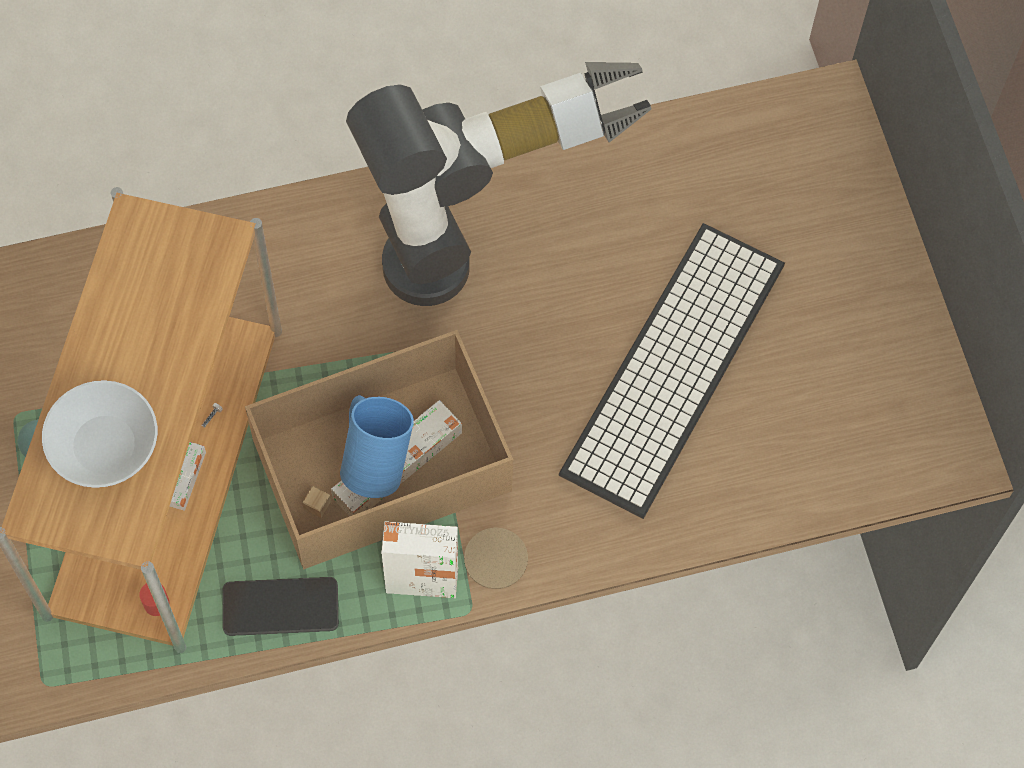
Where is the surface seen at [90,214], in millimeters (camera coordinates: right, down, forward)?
(-776, -312, 4210)

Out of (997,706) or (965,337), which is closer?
(965,337)

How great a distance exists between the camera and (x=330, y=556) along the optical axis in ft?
9.981

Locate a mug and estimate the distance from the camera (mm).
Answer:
(376, 446), 2944 mm

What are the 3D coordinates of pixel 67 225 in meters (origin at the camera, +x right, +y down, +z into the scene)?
(-0.817, -0.291, 4.200)

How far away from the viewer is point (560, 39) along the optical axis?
14.342 ft

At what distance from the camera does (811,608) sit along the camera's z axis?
3935mm

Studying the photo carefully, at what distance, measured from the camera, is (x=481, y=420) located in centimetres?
309.8

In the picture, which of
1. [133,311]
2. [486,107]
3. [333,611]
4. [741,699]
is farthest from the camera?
[486,107]

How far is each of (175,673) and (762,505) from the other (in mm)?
815

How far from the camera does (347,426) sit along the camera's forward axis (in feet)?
10.250

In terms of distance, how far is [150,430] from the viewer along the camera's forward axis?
2736mm

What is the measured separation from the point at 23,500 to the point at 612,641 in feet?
4.701

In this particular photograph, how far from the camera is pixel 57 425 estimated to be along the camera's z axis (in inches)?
107.87

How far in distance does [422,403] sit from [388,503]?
22.5 cm

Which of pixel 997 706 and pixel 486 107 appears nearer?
pixel 997 706

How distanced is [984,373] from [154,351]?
112.7cm

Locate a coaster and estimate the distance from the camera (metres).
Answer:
(496, 558), 3.052 metres

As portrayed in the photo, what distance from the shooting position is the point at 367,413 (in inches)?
118.34
